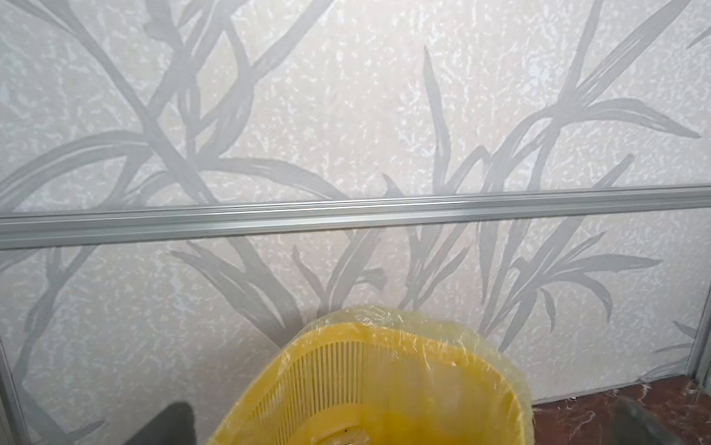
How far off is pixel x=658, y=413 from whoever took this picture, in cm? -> 74 cm.
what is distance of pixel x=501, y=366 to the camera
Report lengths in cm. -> 42 cm.
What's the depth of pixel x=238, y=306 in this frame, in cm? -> 63 cm.
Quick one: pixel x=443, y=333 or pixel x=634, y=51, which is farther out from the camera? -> Pixel x=634, y=51.
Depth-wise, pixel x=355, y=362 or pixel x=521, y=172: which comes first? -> Pixel x=355, y=362.
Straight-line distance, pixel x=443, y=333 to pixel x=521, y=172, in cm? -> 30 cm.
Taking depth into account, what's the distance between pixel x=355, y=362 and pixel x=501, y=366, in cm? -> 17 cm.
